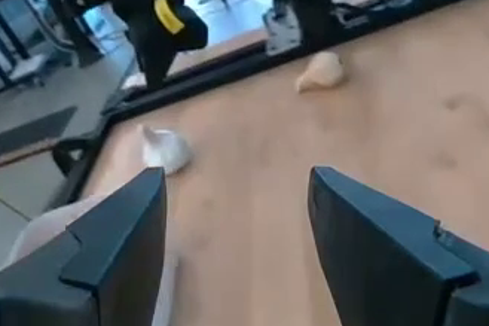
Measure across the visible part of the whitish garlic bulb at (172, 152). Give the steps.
True span ≈ 5.9 cm
Edges: (143, 147), (190, 156)
Apparent span = sqrt((190 - 143)^2 + (156 - 147)^2) = 48 px
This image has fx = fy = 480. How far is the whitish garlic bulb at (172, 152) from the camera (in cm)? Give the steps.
Depth = focal length * true span / apparent span = 480 * 5.9 / 48 = 59.0 cm
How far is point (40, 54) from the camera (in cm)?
489.1
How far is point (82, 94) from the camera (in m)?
3.890
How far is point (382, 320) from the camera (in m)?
0.078
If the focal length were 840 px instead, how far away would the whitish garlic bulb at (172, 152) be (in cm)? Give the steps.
Depth = focal length * true span / apparent span = 840 * 5.9 / 48 = 103.2 cm
